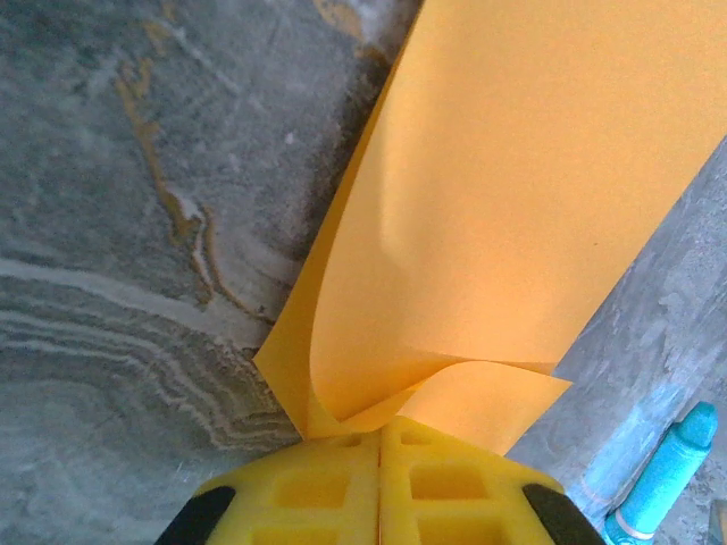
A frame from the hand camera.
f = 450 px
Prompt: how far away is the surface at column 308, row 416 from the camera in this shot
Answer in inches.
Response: 3in

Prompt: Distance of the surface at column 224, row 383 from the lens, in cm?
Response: 6cm

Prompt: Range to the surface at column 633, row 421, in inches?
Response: 11in

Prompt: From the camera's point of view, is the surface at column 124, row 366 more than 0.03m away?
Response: yes

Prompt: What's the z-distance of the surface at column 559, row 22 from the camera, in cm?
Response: 6cm

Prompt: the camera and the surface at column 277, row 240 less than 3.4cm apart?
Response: no

